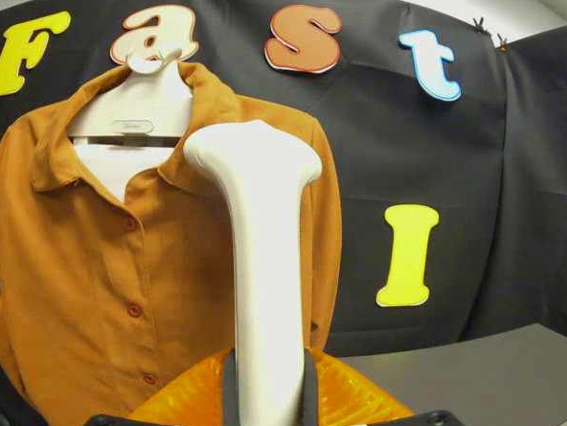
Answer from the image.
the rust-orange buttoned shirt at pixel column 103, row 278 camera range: 0.274 m
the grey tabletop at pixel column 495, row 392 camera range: 0.291 m
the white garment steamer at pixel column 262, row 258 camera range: 0.123 m
